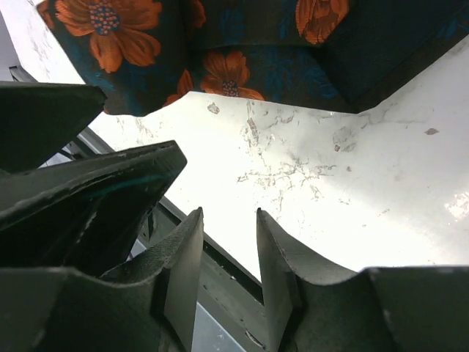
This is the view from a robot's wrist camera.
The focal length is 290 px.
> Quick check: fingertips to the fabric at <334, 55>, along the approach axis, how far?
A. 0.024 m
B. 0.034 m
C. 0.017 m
B. 0.034 m
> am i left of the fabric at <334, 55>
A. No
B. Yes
B. Yes
